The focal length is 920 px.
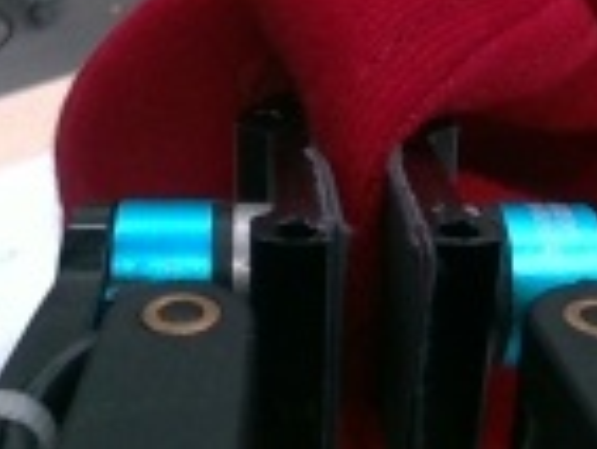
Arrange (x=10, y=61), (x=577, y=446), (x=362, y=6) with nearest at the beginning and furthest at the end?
(x=577, y=446) < (x=362, y=6) < (x=10, y=61)

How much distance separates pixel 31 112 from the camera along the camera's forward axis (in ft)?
1.354

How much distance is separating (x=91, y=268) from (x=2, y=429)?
0.022m

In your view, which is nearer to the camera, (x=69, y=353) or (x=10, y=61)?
(x=69, y=353)

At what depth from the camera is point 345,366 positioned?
3.50 inches

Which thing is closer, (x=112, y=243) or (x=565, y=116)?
(x=112, y=243)

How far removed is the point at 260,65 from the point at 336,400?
0.132 feet

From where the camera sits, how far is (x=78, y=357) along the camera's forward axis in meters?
0.072

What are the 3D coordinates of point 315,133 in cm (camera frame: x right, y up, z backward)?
(0.2, 0.9, -9.3)

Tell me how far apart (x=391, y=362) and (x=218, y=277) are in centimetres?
1.8

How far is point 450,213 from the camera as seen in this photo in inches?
3.21

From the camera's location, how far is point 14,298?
0.318 m

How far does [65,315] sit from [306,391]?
0.072 feet

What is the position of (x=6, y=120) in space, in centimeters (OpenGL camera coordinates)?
(-13.3, 4.7, -41.0)

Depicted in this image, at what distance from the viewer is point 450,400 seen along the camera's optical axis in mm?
82

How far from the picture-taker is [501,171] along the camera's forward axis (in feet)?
0.392

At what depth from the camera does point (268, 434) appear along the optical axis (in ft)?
0.275

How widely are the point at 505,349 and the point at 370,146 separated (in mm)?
22

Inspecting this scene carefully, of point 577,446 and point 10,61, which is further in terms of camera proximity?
point 10,61

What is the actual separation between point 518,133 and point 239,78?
0.113ft

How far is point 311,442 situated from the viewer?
8.4 cm

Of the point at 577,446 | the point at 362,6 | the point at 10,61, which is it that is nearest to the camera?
the point at 577,446

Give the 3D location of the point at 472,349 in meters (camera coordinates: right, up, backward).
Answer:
(0.015, -0.010, -0.080)
